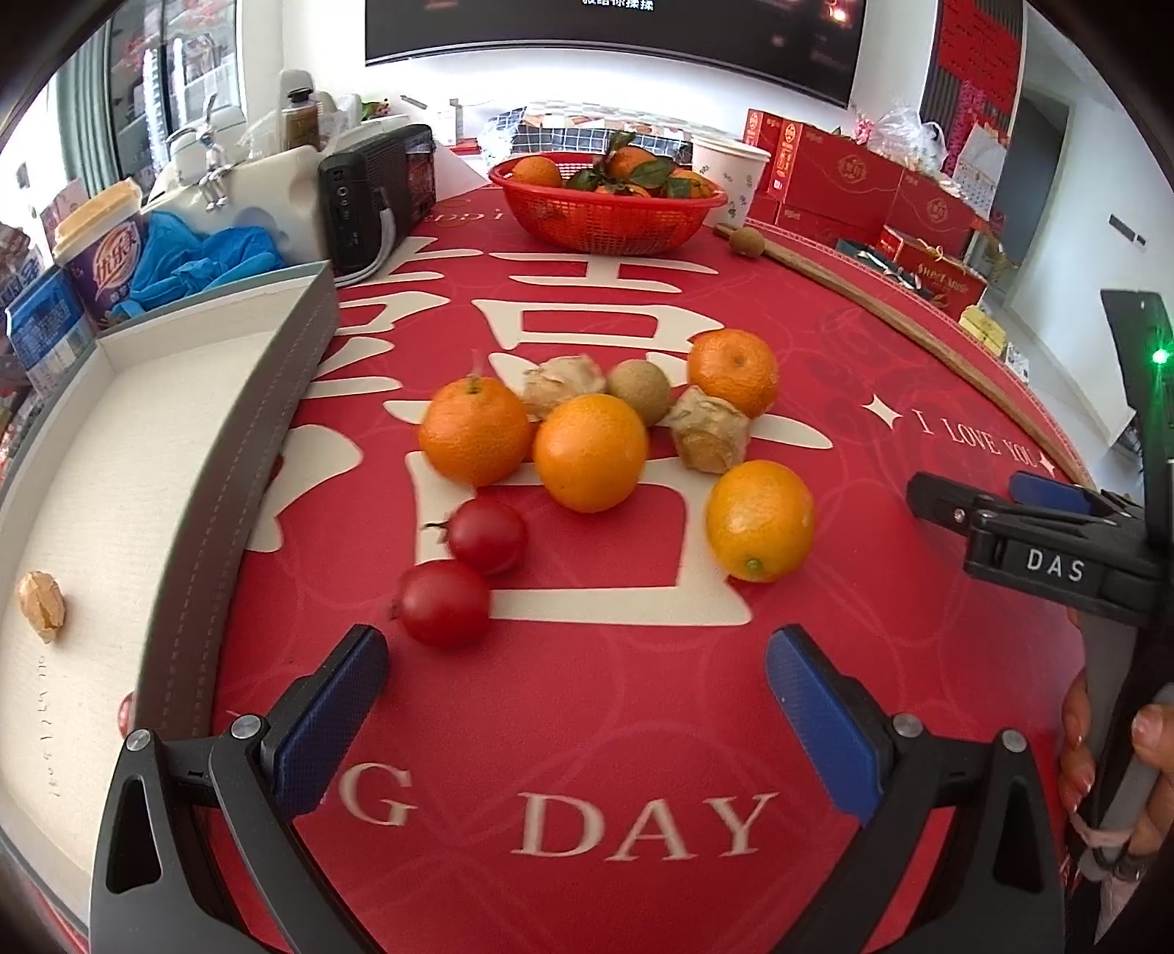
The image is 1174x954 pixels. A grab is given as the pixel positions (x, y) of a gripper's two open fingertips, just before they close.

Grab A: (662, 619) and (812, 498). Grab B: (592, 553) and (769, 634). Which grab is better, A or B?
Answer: A

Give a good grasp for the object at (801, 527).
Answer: [[673, 494], [816, 596]]

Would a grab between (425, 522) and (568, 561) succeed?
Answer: Yes

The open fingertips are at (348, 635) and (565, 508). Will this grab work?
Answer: No

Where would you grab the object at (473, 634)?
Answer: [[401, 553], [541, 616]]

